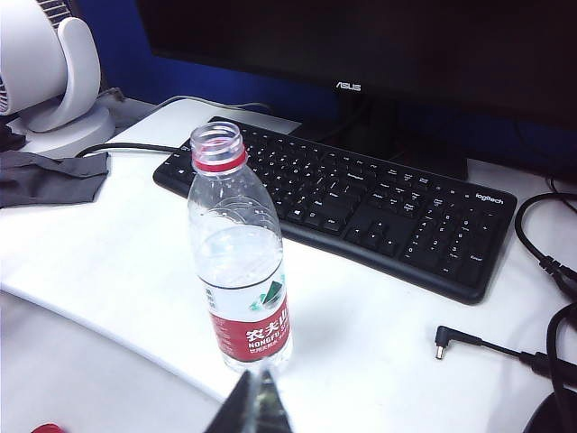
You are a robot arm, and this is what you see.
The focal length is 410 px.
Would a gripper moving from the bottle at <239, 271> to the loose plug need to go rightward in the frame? yes
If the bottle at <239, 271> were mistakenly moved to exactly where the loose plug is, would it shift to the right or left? right
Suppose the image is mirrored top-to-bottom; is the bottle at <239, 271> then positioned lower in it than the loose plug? yes
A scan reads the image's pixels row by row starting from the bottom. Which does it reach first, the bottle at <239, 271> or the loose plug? the loose plug
